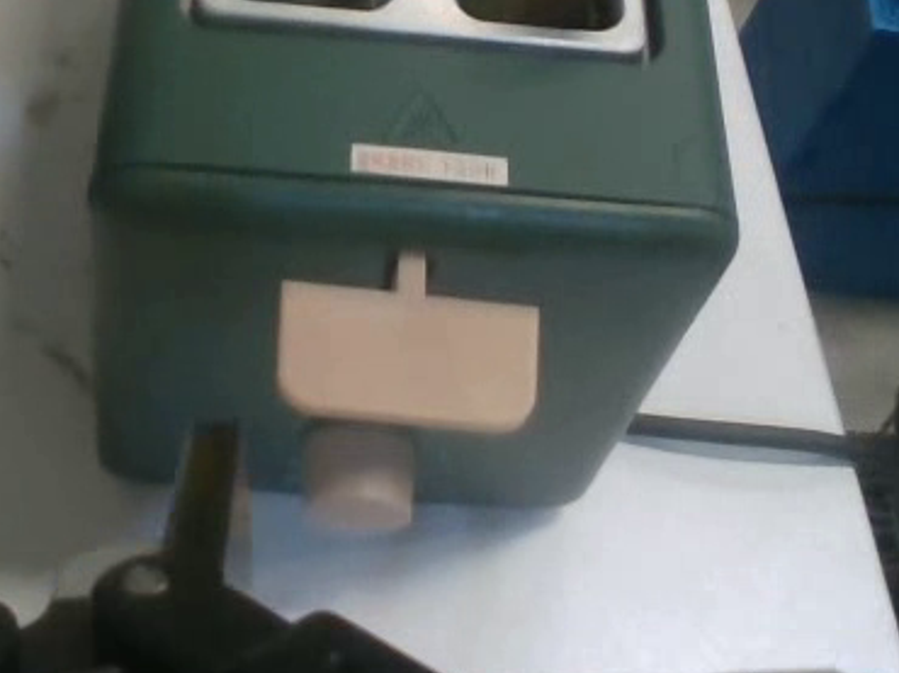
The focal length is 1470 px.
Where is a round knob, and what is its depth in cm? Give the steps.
Pixel: (358, 477)
Edge pixels: (304, 478), (414, 478)
Span in the image = 414 - 304 = 110 px
Actual span: about 2.4 cm
Distance = focal length * actual span / span in the image = 1470 * 2.4 / 110 = 32.1 cm
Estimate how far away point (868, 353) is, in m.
1.10
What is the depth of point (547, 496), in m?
0.40
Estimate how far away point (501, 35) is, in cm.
30.0
